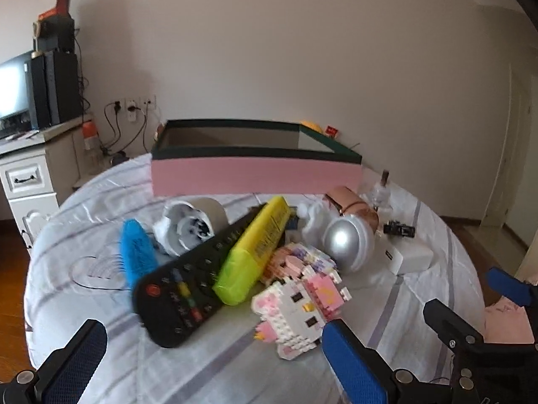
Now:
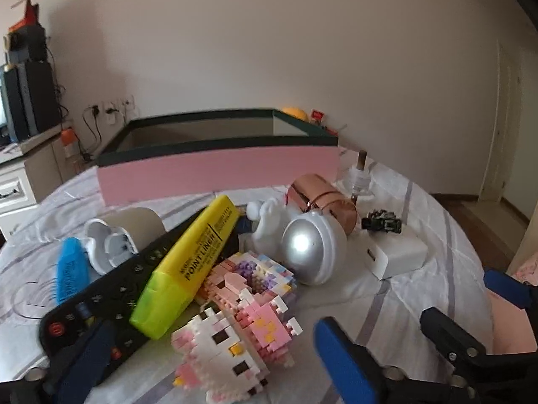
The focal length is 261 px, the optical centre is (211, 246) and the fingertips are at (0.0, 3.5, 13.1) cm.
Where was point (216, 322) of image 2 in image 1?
[294, 286]
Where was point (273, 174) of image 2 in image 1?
[305, 184]
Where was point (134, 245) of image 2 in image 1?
[210, 227]
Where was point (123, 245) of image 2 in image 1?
[190, 229]
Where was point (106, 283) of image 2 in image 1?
[193, 255]
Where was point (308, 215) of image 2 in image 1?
[346, 217]
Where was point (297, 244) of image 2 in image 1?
[338, 239]
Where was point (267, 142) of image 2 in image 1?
[301, 155]
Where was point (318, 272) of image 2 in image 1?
[354, 261]
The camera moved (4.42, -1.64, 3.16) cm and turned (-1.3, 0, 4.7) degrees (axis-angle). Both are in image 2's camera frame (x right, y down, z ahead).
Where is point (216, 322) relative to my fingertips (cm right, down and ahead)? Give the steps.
In image 1: (294, 286)
Lens distortion: small
Corrected for the turn = (294, 286) rotated by (1.3, 0, -4.7) degrees = (297, 273)
Disparity in x = 297 - 216 = 81 px
Pixels from centre = 297 - 211 = 86 px
Depth = (focal length * move right - pixels from centre * move ahead) / disparity = (261 * 4.42 - 86 * 3.16) / 81 = (1153.62 - 271.76) / 81 = 881.86 / 81 = 10.9 cm
Right of the camera: about 0.2 cm
Down from the camera: about 3.3 cm
Offset = (right, down, depth) - fingertips = (0.2, 3.3, 10.9) - (0.0, 3.5, 13.1) = (0.2, -0.2, -2.2) cm
Would closing now pinch that exact spot? yes
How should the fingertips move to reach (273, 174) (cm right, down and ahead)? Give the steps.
In image 1: (305, 184)
Lens distortion: too large to triangulate
Depth: about 27.9 cm
Right of the camera: about 6.9 cm
Down from the camera: about -8.0 cm
Offset = (right, down, depth) - fingertips = (6.9, -8.0, 27.9) - (0.0, 3.5, 13.1) = (6.9, -11.5, 14.8) cm
Would closing now pinch that exact spot? no
